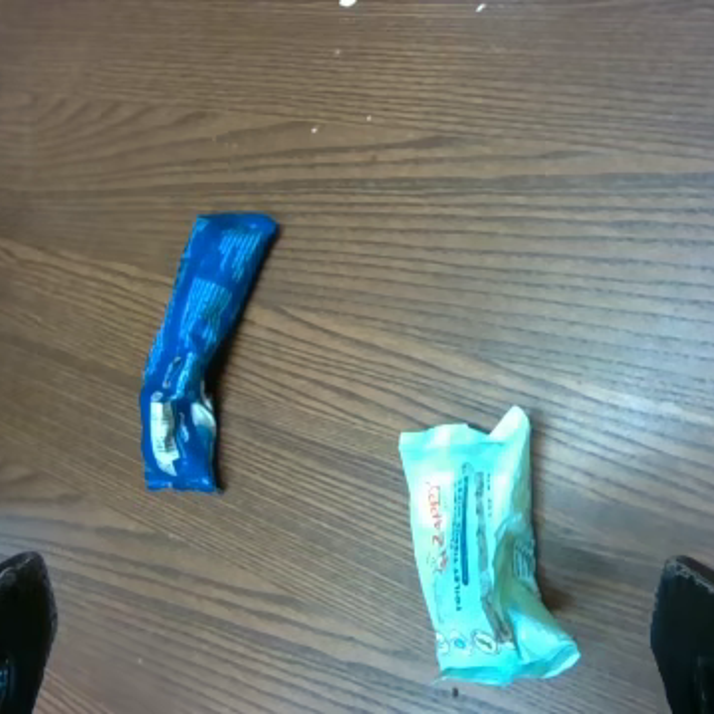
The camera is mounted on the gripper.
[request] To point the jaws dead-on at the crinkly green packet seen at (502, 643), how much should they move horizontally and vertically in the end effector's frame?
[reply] right 67 mm; down 162 mm
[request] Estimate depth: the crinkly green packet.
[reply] 282 mm
